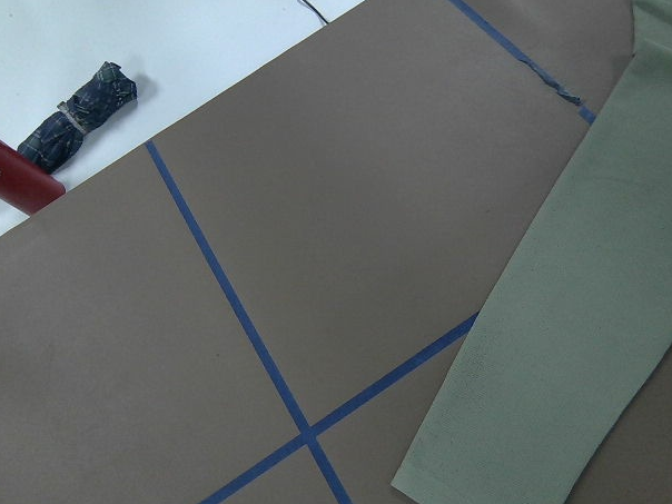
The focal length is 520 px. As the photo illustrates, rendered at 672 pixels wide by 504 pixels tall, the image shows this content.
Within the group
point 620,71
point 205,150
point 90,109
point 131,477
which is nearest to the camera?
point 131,477

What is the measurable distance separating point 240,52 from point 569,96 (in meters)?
0.491

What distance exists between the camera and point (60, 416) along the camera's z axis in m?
0.520

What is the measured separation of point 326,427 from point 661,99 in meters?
0.455

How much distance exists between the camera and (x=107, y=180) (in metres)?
0.621

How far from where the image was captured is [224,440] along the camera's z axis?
0.476 m

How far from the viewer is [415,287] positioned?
49.1 cm

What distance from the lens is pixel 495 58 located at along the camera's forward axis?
0.569m

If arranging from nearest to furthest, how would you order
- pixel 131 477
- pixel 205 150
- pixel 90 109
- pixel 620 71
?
pixel 131 477, pixel 620 71, pixel 205 150, pixel 90 109

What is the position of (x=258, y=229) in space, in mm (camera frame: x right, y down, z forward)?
(-82, -24, 551)

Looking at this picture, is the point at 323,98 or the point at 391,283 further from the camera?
the point at 323,98

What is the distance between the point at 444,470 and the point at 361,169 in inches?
11.92

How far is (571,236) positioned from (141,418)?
441 millimetres

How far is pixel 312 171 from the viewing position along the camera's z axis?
1.852ft

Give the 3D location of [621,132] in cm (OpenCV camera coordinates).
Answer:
(28.1, -11.7, 50.3)

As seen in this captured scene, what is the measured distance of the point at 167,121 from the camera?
775 mm

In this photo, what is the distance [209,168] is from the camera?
596 mm

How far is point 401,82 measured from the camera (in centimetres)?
58.3

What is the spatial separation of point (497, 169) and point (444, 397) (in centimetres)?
23.1

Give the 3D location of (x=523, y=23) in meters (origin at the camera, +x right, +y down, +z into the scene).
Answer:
(0.211, -0.257, 0.578)

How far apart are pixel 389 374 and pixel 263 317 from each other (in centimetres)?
13.7

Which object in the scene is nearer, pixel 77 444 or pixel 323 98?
pixel 77 444

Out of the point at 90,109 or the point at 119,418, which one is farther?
the point at 90,109
